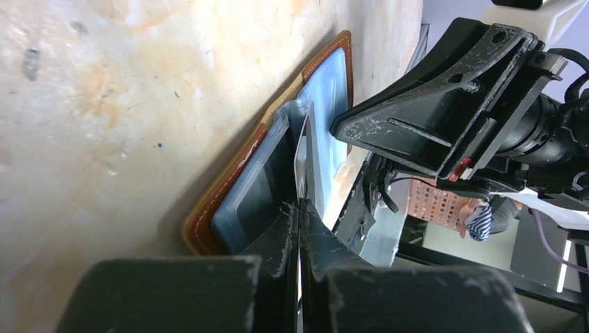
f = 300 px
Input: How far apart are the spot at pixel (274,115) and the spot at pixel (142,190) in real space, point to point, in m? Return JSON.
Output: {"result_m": 0.071}
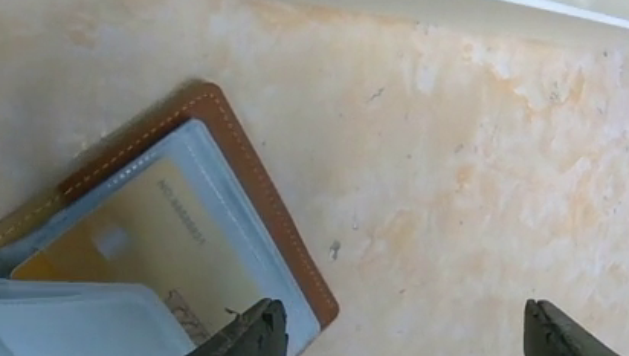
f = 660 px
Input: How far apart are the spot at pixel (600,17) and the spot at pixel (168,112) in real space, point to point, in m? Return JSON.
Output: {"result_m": 0.145}
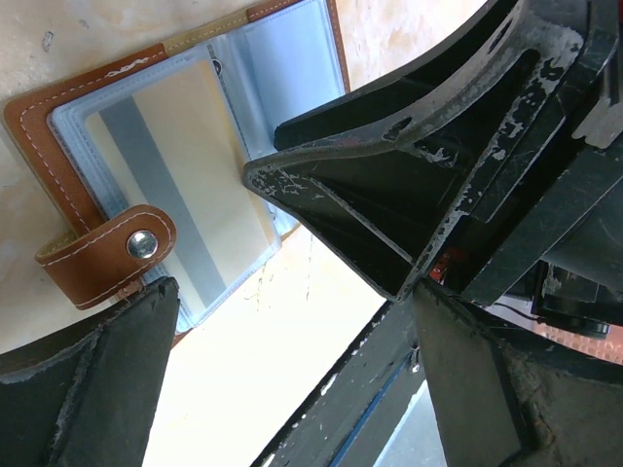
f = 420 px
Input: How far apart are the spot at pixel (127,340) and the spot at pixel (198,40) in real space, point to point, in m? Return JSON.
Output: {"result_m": 0.114}
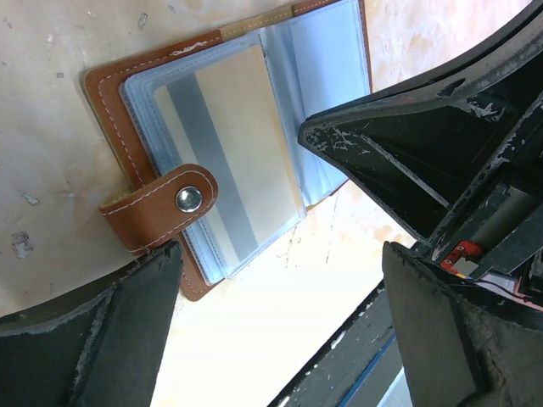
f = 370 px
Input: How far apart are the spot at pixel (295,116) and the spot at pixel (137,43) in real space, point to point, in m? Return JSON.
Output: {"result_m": 0.081}
